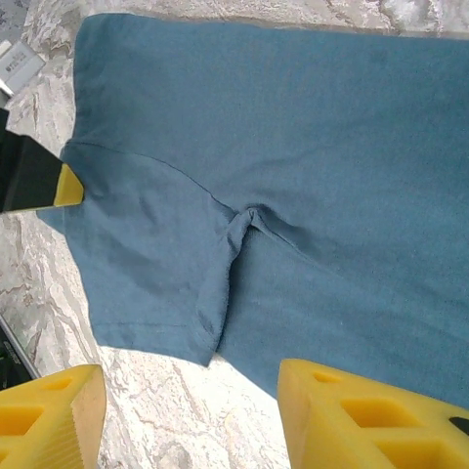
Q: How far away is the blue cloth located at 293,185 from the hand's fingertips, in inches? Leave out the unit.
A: 7
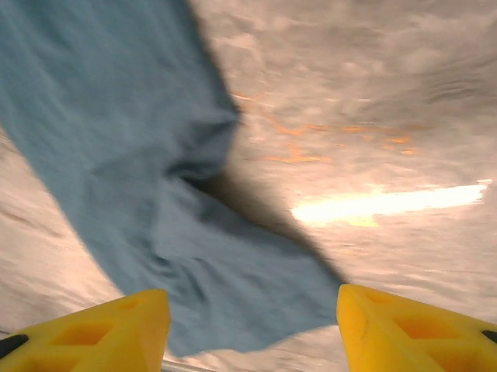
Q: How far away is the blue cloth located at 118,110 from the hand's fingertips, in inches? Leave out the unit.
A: 6
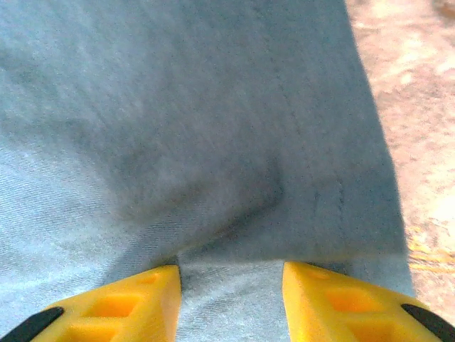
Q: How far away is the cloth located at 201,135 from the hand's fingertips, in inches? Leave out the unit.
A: 2
